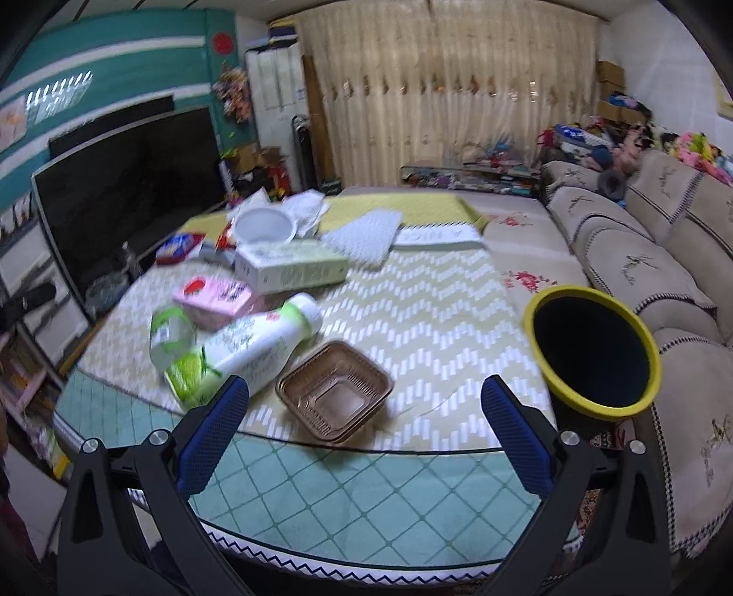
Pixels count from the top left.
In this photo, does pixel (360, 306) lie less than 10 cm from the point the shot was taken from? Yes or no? No
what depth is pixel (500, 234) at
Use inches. 60.2 in
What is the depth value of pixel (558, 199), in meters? 1.473 m
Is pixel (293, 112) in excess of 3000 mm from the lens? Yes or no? No
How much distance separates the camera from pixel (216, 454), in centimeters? 7.3 cm
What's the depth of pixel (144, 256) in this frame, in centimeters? 135.7 cm
